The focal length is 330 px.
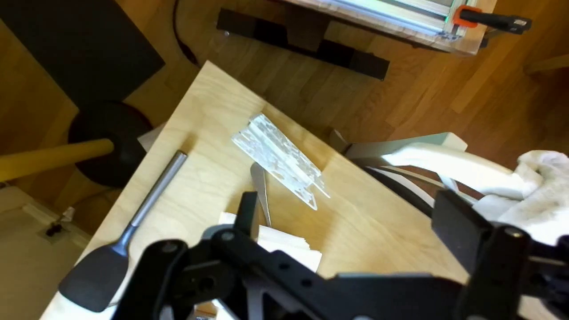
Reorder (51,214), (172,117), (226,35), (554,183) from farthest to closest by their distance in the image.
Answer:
(51,214) > (226,35) > (172,117) > (554,183)

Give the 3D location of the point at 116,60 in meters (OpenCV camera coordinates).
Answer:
(-0.694, -0.418, 1.332)

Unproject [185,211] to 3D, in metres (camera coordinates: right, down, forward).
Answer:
(-0.188, 0.092, 0.604)

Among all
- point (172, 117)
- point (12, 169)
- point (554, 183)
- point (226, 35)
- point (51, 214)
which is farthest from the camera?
point (51, 214)

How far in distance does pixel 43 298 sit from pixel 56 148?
1.610 ft

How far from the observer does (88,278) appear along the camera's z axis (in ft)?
1.91

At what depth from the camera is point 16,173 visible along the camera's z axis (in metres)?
0.91

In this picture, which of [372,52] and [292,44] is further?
[372,52]

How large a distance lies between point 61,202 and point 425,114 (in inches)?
63.37

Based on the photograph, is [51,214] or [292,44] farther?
[51,214]

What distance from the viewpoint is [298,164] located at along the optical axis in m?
0.58

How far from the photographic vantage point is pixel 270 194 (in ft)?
1.96

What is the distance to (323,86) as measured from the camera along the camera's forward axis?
132.3 centimetres

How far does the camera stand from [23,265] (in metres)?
1.14

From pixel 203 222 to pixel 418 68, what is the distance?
1093 millimetres

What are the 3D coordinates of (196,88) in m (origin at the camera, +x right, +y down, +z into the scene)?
(-0.158, -0.130, 0.571)

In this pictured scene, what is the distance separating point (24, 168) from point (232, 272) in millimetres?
1112

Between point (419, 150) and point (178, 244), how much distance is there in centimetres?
38.2

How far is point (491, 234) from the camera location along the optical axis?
11.7 cm

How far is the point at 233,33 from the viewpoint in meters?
1.18

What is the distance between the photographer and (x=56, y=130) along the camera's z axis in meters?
1.40

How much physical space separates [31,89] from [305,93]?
3.766ft

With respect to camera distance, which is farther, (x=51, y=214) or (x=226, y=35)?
(x=51, y=214)
